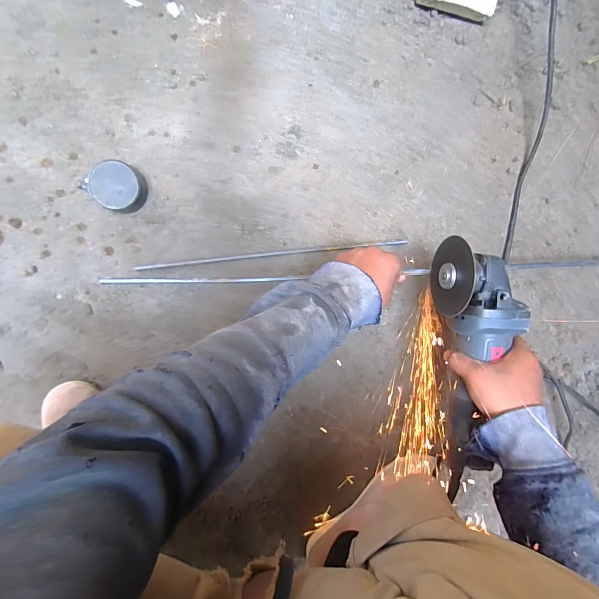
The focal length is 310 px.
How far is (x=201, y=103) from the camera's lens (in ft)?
1.399

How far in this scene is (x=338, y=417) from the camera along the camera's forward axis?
0.503 meters

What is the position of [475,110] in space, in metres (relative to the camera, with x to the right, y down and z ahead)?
(0.257, -0.278, 0.459)

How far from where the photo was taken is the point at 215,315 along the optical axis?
0.482 meters

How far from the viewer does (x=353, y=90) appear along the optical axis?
0.437 meters

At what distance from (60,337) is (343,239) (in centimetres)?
45.0

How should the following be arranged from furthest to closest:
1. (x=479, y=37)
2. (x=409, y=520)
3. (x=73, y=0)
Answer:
(x=479, y=37)
(x=73, y=0)
(x=409, y=520)

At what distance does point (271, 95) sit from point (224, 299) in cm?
29.6

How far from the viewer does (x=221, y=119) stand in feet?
1.417

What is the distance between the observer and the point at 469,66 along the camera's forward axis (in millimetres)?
453

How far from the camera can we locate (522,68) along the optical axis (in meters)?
0.462

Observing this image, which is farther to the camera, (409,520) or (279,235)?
(279,235)

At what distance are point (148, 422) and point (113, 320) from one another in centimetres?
33.3

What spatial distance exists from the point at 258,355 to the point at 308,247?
0.249m

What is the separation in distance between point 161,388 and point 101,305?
1.045ft

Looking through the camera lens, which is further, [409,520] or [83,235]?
[83,235]

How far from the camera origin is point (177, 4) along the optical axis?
1.332 feet

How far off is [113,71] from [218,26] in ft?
0.501

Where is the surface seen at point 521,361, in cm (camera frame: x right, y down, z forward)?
(24.2, 6.7, 34.5)

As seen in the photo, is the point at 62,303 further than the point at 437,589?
Yes

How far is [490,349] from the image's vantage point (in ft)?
1.178

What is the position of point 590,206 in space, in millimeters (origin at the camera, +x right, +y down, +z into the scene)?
(458, -146, 496)

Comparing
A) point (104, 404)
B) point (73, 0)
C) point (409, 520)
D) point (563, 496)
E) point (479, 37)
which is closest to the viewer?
point (104, 404)
